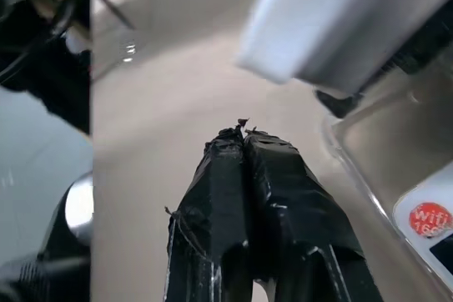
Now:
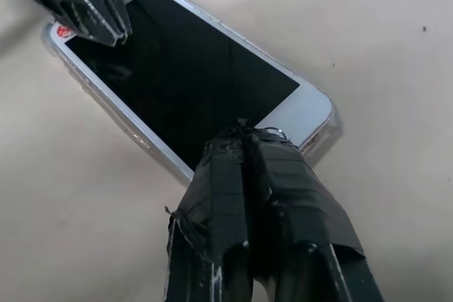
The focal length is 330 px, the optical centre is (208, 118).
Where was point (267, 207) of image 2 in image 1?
on the gripper
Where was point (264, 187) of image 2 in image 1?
on the gripper
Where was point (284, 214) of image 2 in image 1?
on the gripper
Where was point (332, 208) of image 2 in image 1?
on the gripper
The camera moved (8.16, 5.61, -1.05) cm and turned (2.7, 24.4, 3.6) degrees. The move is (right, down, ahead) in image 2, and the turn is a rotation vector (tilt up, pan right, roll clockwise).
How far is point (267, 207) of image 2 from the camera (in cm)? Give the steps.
Same point in image 1: it moves with the camera, so can't triangulate
Estimated depth ~ 6.3 cm
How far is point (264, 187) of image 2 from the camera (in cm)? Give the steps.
Same point in image 1: it moves with the camera, so can't triangulate
Estimated depth ~ 6.7 cm
